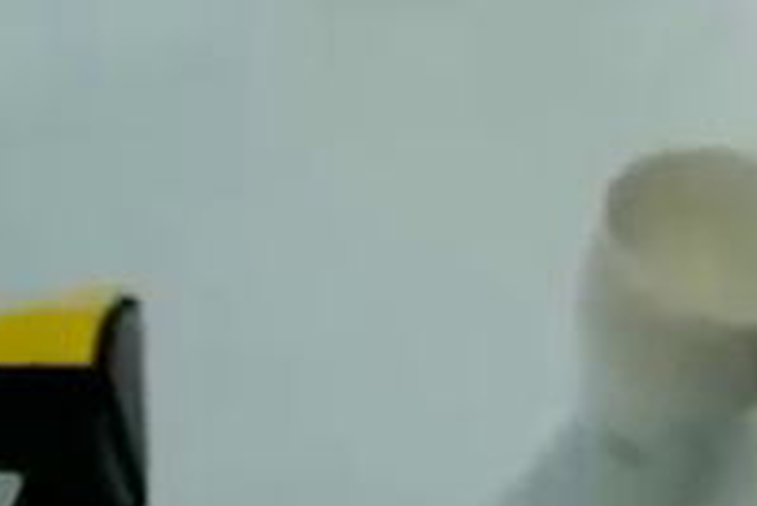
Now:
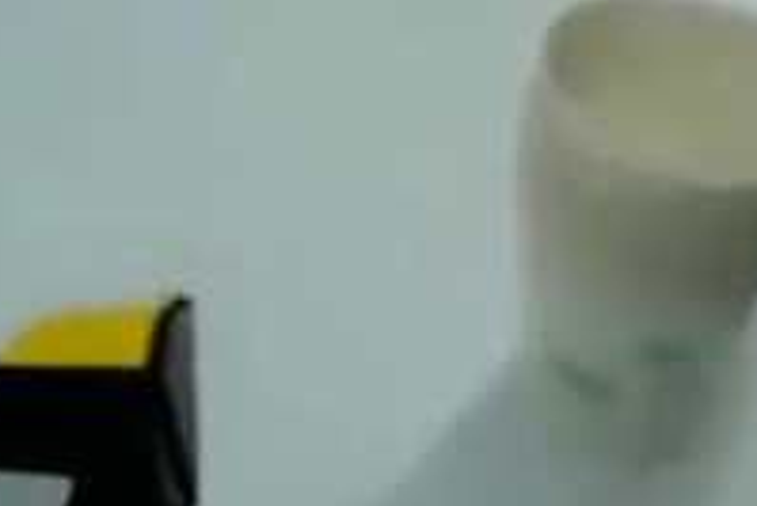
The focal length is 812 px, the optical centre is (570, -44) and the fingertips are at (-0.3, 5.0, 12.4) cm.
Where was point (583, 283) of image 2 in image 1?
[631, 381]
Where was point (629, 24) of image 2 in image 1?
[679, 176]
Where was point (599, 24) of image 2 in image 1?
[653, 181]
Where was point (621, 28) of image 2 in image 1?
[673, 179]
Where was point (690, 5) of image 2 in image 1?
[730, 160]
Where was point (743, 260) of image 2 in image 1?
[754, 371]
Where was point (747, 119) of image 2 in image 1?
out of view
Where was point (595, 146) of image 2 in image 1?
[645, 285]
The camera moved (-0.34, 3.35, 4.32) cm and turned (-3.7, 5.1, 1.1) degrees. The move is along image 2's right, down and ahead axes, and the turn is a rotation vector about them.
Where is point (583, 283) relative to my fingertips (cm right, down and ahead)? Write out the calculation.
Match in image 1: (631, 381)
Lens distortion: too large to triangulate
Depth by eye ≈ 17.1 cm
Right of the camera ≈ 0.3 cm
Down from the camera ≈ 7.3 cm
Offset = (right, down, depth) - fingertips = (0.3, 7.3, 17.1) - (-0.3, 5.0, 12.4) = (0.6, 2.3, 4.7) cm
If I closed now, would that point be between the fingertips? no
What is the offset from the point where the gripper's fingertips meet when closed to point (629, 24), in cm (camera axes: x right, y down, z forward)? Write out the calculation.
Match in image 1: (679, 176)
Lens distortion: too large to triangulate
Depth by eye ≈ 19.7 cm
Right of the camera = (x - centre x) · depth / focal length = (629 - 570) · 19.7 / 812 = 1.4 cm
Down from the camera = (y - centre y) · depth / focal length = (24 - (-44)) · 19.7 / 812 = 1.6 cm
Offset = (right, down, depth) - fingertips = (1.4, 1.6, 19.7) - (-0.3, 5.0, 12.4) = (1.7, -3.4, 7.3) cm
If I closed now, would that point be between the fingertips? no
